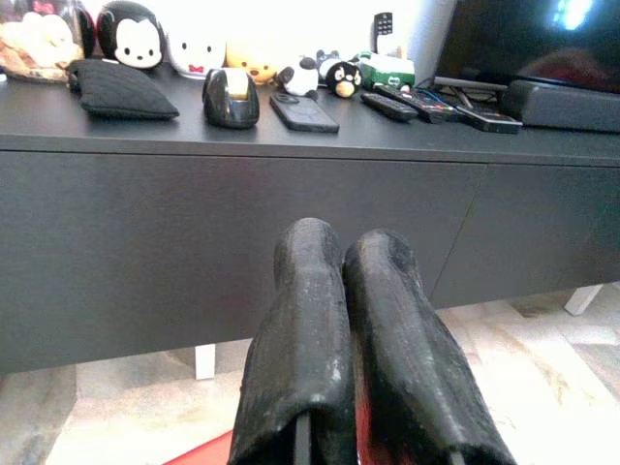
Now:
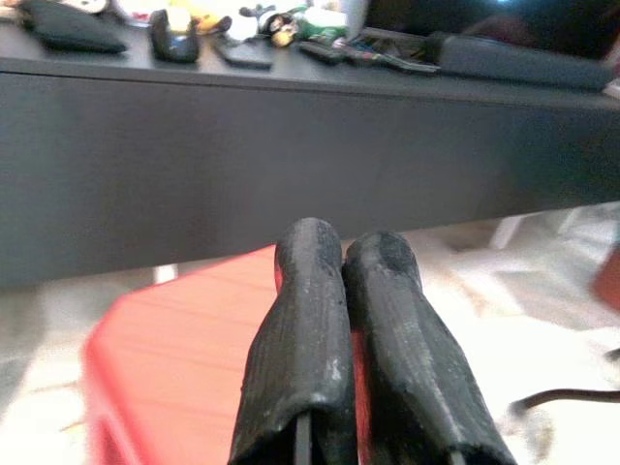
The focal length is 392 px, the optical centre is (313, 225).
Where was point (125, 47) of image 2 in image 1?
[175, 113]
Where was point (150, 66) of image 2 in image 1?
[201, 135]
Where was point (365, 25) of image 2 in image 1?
[437, 74]
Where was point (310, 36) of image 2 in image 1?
[375, 83]
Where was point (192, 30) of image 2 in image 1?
[250, 93]
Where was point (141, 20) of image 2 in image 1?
[198, 73]
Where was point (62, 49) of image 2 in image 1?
[107, 119]
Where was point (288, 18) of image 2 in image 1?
[352, 68]
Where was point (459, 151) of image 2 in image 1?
[547, 218]
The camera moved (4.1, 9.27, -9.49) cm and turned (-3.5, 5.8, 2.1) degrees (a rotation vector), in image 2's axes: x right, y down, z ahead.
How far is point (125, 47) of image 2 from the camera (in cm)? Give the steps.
Same point in image 1: (175, 113)
Lens distortion: small
With the camera's turn undone = (175, 113) rotated by (3.5, -5.8, -2.1) degrees = (120, 87)
Shift in y = 87 - 47 = 40 px
Pixels from centre = 87 - 225 = -138 px
Depth = (focal length × move down - pixels from centre × move ahead) / shift = (392 × 9.27 - (-138) × (-9.49)) / 40 = (3633.84 - 1309.62) / 40 = 2324.22 / 40 = 58.1 cm
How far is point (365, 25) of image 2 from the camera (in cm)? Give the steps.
Same point in image 1: (437, 74)
Lens distortion: small
With the camera's turn undone = (437, 74) rotated by (3.5, -5.8, -2.1) degrees = (391, 46)
Shift in x = 391 - 365 = 26 px
Pixels from centre = 391 - 313 = 78 px
Depth = (focal length × move right - pixels from centre × move ahead) / shift = (392 × 4.1 - 78 × (-9.49)) / 26 = (1607.2 - (-740.22)) / 26 = 2347.42 / 26 = 90.3 cm
